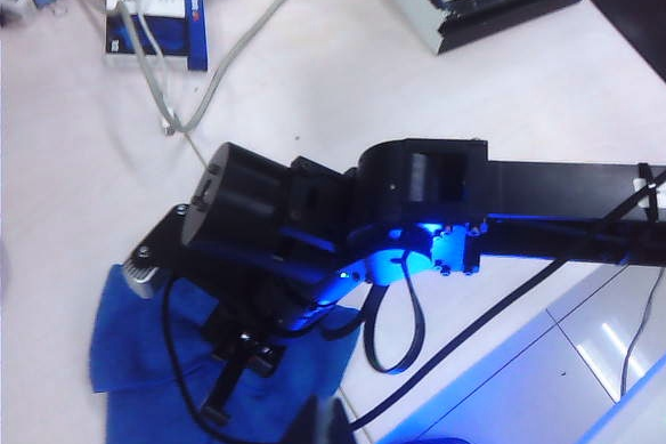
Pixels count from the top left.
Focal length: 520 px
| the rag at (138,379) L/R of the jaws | left |
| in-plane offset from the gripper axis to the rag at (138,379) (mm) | left by 176, down by 241 |
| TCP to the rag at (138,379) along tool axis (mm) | 219 |
